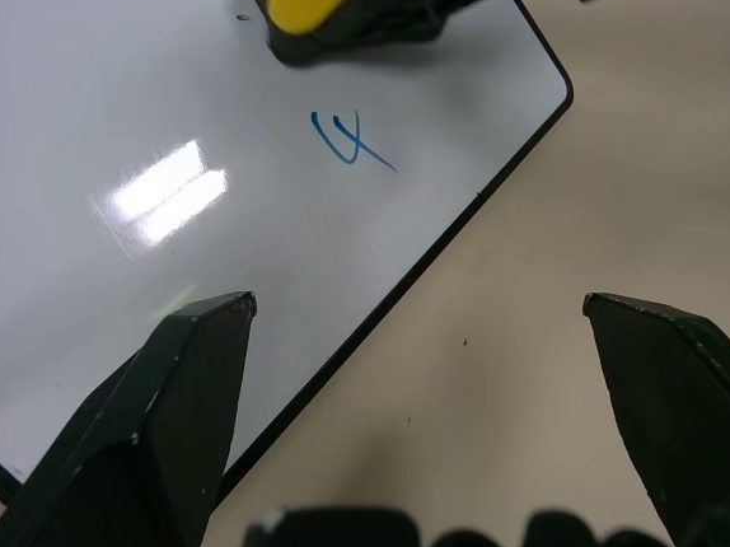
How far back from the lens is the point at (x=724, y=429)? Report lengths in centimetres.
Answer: I'd estimate 6.4 centimetres.
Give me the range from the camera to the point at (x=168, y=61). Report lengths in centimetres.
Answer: The depth is 16.0 centimetres.
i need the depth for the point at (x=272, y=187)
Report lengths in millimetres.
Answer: Depth: 168 millimetres.
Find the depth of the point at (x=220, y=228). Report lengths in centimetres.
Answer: Roughly 15.7 centimetres.
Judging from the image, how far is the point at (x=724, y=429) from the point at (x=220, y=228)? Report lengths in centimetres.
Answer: Around 13.5 centimetres, point to point.
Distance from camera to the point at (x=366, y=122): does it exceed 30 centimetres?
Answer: no
